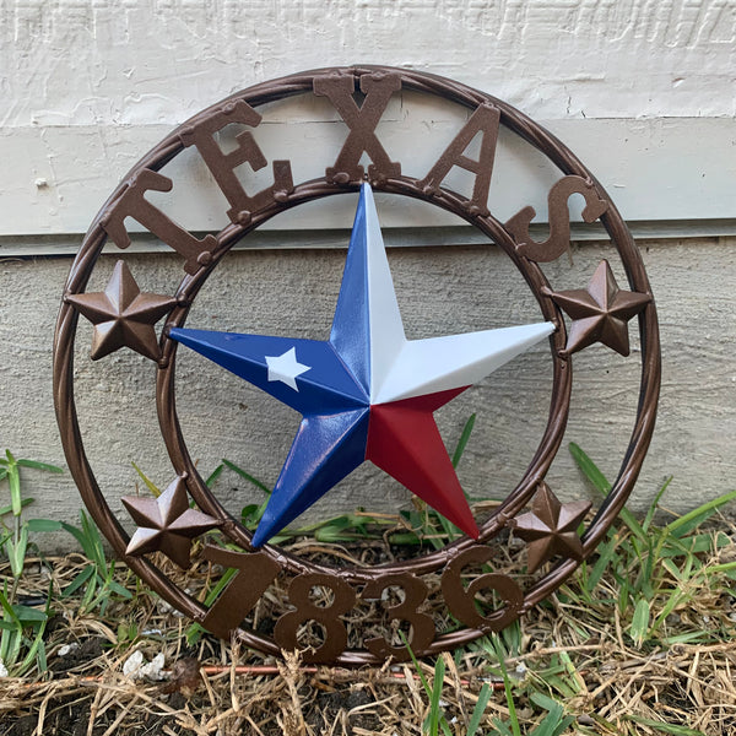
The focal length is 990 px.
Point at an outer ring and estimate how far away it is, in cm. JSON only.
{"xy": [334, 189], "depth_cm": 100.4}
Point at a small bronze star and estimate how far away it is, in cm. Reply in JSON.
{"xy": [123, 315], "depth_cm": 96.0}
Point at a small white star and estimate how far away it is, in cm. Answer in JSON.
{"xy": [286, 368], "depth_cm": 96.3}
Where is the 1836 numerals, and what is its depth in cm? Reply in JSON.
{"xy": [350, 595], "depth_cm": 101.1}
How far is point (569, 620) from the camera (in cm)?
109.3
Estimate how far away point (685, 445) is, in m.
1.186
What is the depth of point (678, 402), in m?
1.168
